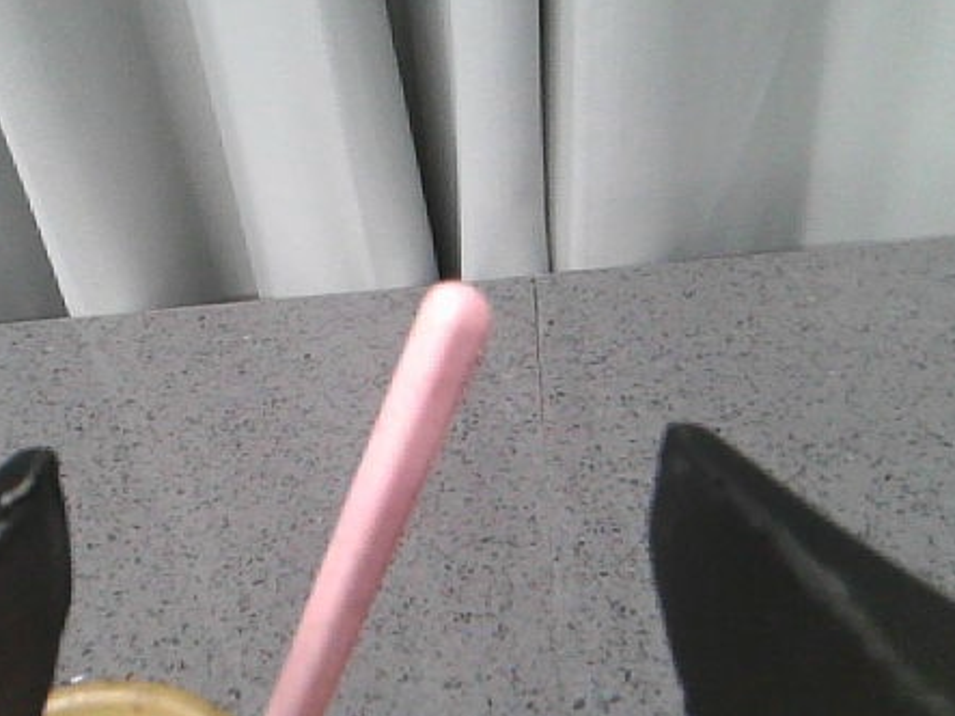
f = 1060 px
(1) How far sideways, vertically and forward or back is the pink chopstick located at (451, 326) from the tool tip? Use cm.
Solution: Right by 0.9cm; up by 1.6cm; forward by 1.5cm.
